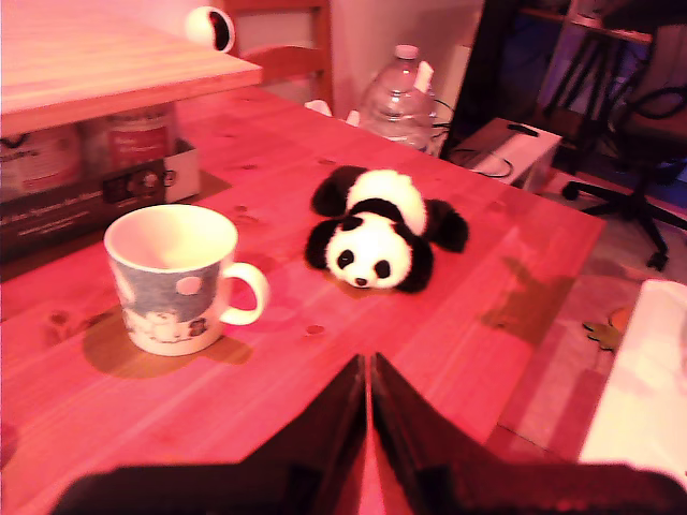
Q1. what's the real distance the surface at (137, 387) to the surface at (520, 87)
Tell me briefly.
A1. Just about 2.41 m.

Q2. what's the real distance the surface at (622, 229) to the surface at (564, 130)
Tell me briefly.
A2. Just about 0.67 m.

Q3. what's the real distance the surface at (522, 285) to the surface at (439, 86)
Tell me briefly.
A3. Just about 1.44 m.

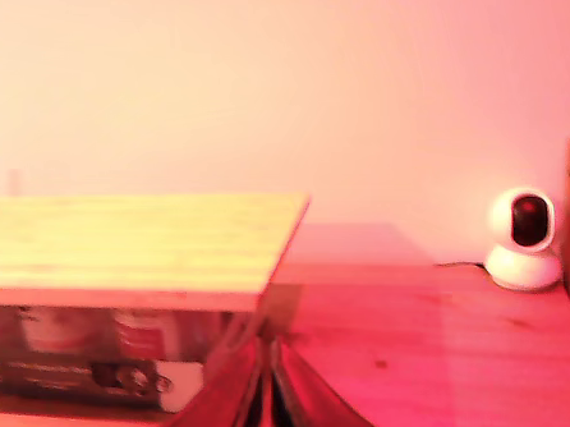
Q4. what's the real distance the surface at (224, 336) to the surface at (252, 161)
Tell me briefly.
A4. Just about 0.35 m.

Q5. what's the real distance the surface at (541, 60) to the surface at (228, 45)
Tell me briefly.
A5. Just about 0.40 m.

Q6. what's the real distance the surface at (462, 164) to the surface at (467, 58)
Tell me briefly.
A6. Just about 0.14 m.

